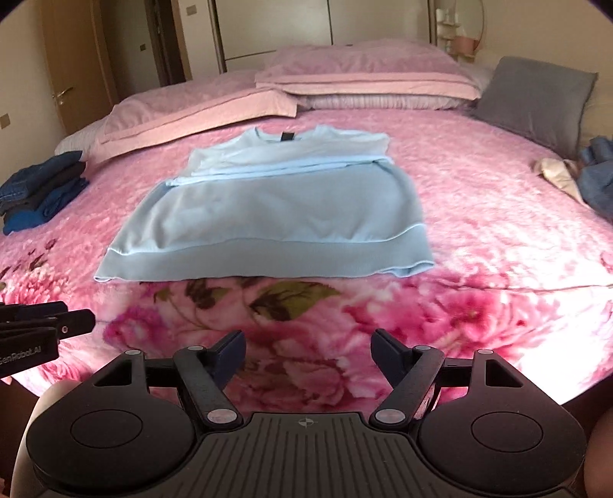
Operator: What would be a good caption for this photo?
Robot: A robot's black grippers reach toward a garment laid out on a bed.
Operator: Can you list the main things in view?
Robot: There is a bed with a blanket, several pillows, a light blue top, a stack of folded dark clothes, a door, a cabinet and black robot grippers.
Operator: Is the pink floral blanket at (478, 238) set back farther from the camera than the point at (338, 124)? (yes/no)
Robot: No
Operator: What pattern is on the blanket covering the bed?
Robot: Pink flowers with some green leaves
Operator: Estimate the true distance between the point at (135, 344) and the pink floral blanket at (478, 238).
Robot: 42.0 cm
